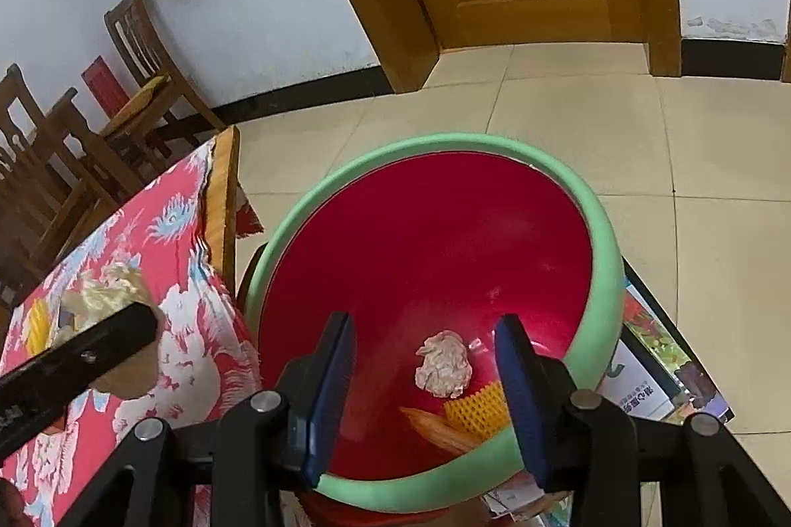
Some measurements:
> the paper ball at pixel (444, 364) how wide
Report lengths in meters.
The paper ball at pixel (444, 364): about 0.054 m.
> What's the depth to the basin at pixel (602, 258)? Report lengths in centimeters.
Close to 17.2 cm.
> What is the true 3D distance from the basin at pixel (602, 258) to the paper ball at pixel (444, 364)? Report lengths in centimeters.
Estimated: 27.5 cm.
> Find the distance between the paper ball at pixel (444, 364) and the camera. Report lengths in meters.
Looks like 0.405 m.
